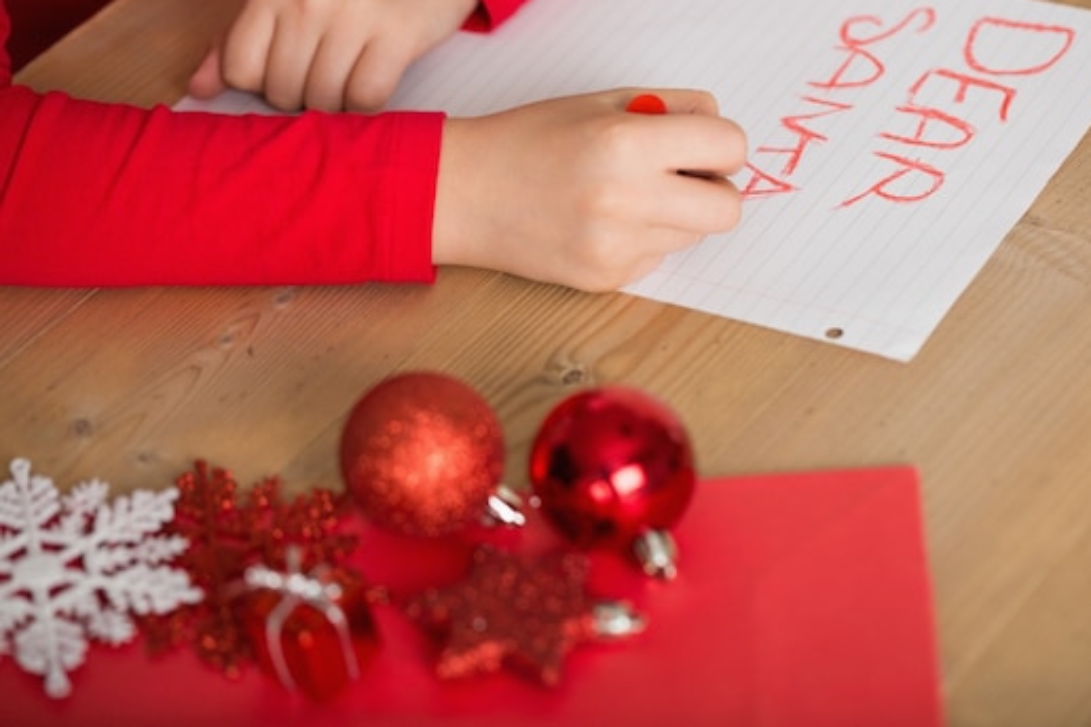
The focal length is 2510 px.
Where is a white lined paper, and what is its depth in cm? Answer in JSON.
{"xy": [774, 72], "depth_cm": 83.0}
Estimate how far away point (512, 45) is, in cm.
86.8
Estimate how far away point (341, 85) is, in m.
0.848
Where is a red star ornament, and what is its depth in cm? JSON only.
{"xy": [516, 616], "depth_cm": 64.7}
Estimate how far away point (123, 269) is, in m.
0.777
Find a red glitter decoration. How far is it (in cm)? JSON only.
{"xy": [237, 550], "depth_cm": 68.5}
